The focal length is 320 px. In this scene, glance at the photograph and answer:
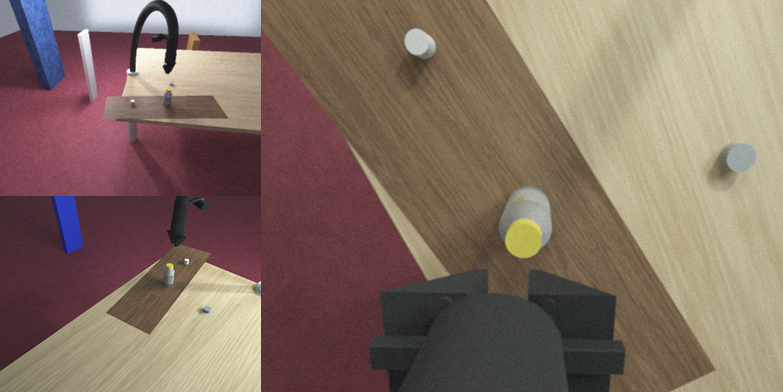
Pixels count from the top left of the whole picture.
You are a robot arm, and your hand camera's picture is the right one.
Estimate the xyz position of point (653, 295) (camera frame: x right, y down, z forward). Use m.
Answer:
(0.159, 0.120, 0.379)

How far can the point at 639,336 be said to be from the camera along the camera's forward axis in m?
0.392

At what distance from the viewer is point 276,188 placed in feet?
3.964

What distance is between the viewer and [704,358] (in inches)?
15.52

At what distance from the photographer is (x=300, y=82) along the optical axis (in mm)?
1113

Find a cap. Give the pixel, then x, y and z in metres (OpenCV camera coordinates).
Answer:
(420,43), at (-0.099, -0.147, 0.309)

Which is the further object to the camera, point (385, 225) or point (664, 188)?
point (385, 225)

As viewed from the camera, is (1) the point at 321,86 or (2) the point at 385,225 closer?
(1) the point at 321,86

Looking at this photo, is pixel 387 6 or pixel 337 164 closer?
pixel 387 6

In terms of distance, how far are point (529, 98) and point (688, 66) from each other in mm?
165

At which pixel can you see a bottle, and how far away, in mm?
[526,221], 261 mm

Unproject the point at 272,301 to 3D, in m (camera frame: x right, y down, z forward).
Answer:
(-1.030, 0.435, 1.323)

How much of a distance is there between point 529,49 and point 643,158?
16.7 cm

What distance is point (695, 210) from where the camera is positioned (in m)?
0.353

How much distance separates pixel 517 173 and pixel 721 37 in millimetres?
246

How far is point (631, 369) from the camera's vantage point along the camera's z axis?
404 mm

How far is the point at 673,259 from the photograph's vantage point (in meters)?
0.368

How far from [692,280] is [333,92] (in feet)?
1.503

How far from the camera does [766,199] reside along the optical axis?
1.134 ft
